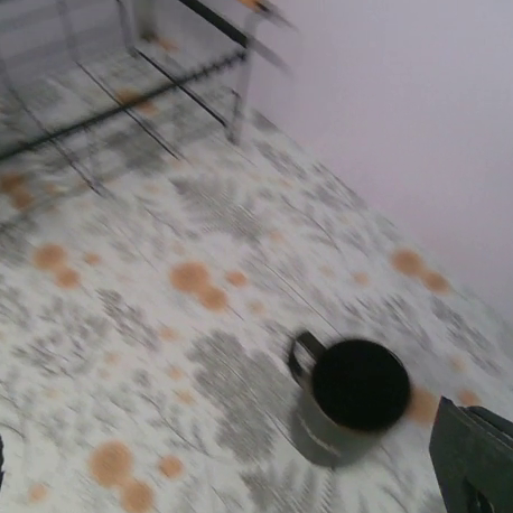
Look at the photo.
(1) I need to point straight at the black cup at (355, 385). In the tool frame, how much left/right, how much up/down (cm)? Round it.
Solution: right by 12; down by 21
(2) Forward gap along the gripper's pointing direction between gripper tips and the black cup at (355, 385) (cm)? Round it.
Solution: 28
